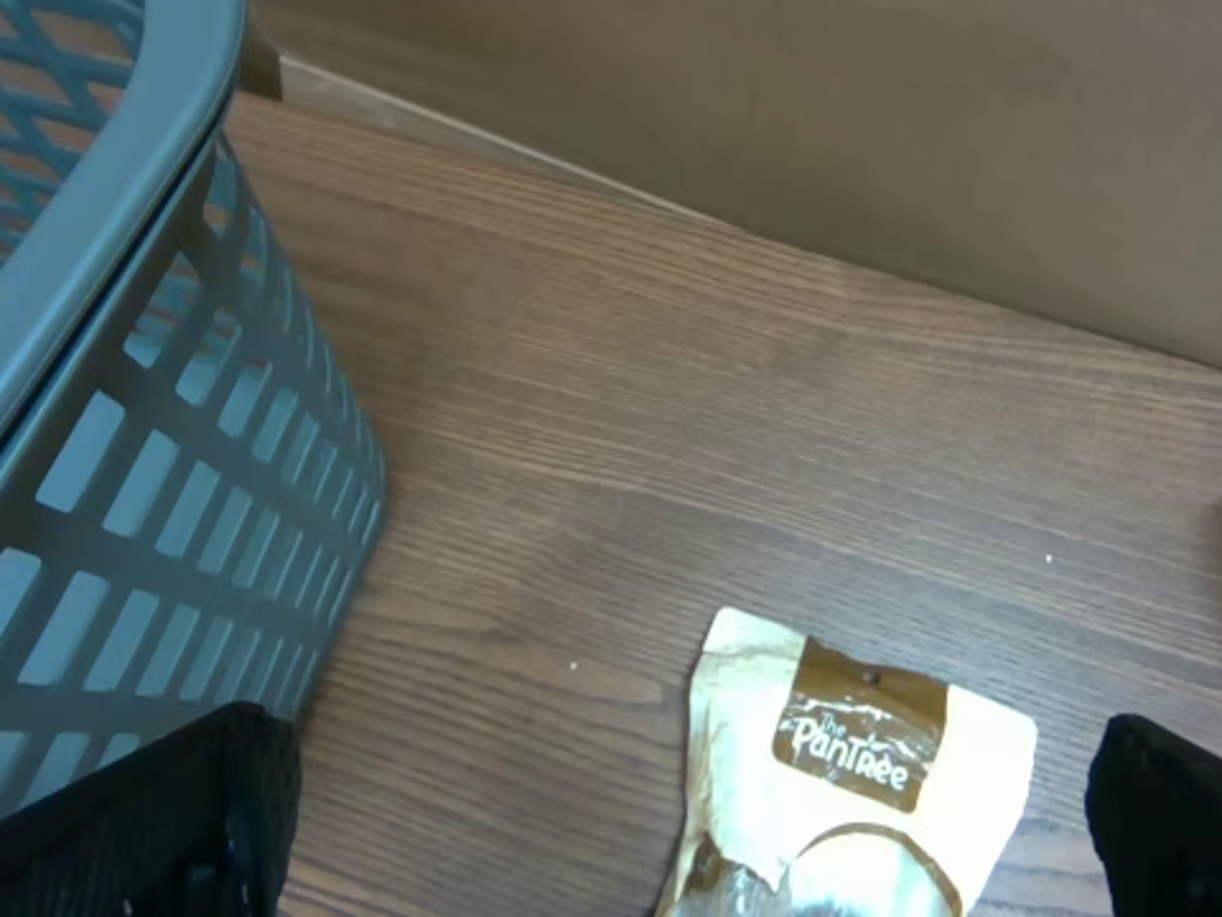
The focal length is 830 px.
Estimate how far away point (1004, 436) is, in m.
0.435
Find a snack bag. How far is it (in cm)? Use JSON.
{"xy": [861, 765], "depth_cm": 35.7}
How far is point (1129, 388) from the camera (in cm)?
44.7
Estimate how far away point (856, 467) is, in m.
0.428
